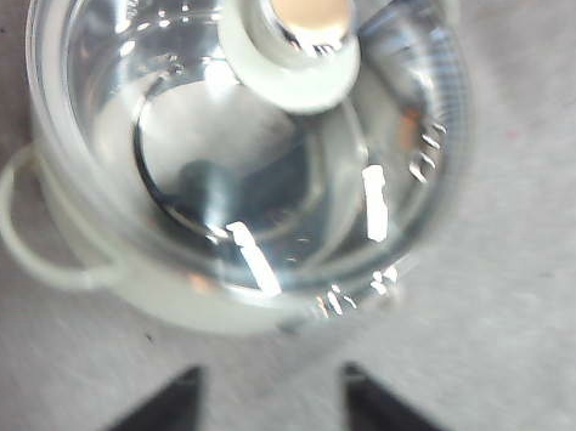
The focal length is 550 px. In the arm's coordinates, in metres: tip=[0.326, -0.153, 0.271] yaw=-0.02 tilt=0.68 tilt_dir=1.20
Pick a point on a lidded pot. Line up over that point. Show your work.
Lidded pot: pixel (238, 162)
Where the gripper would land: (172, 409)
Error right in the image: about 0.040 m
Error up in the image: about 0.181 m
Image right, in the arm's axes = (cos(yaw), sin(yaw)) = (cos(-0.02), sin(-0.02)) = (1.000, -0.020)
Image up, in the arm's axes = (-sin(yaw), cos(yaw)) = (0.020, 1.000)
Move = error right * image right + error up * image up = 0.040 * (1.000, -0.020) + 0.181 * (0.020, 1.000) = (0.044, 0.180) m
Target = tip + move = (0.326, -0.153) + (0.044, 0.180) = (0.370, 0.027) m
Length of the move = sqrt(0.044^2 + 0.180^2) = 0.185 m
Lined up already (within 0.02 m)? 0.185 >= 0.02, so no
